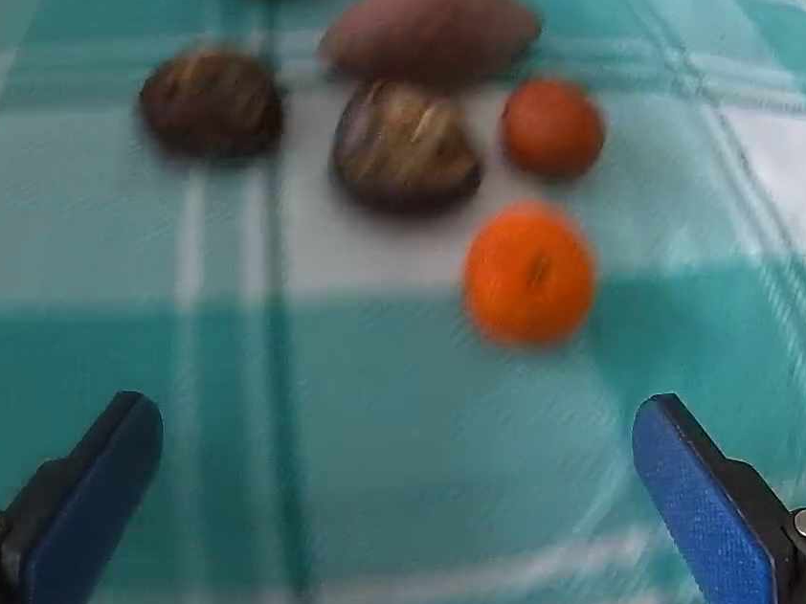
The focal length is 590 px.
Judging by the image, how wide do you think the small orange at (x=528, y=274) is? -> 3.2 cm
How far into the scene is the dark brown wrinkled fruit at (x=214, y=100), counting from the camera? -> 15.5 cm
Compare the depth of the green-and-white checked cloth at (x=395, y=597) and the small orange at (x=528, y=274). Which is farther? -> The small orange
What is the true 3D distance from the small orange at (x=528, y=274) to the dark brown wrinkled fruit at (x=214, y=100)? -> 9.5 cm
